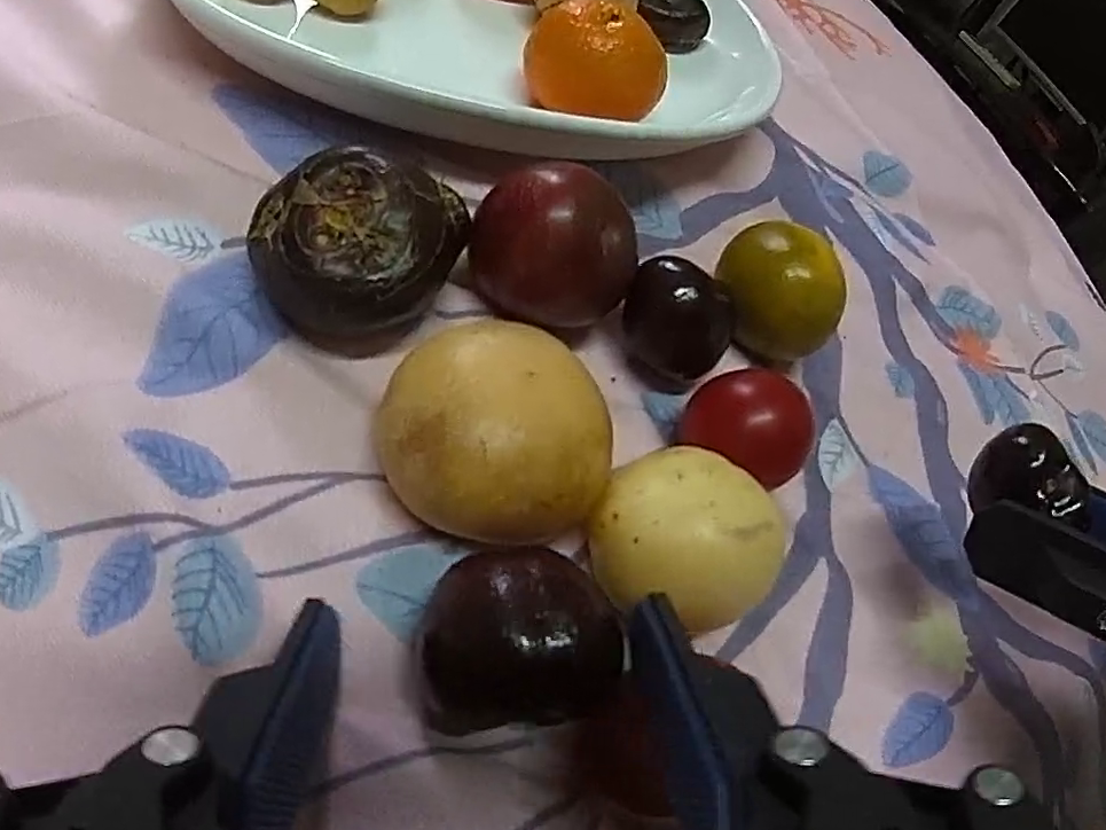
Input: Suppose the wrist-camera picture is spun 180 degrees. Of the small red tomato located at (752, 416) or the dark purple fruit located at (516, 639), which ends up closer to the image's bottom?
Output: The small red tomato.
Input: After img = np.flipud(img), which side of the small red tomato located at (752, 416) is the dark purple fruit located at (516, 639) on, left or right?
Output: Left.
Input: If the hand sits mid-frame, which side of it, left or right, has less room to spare because of the small red tomato located at (752, 416)?
Output: Right.
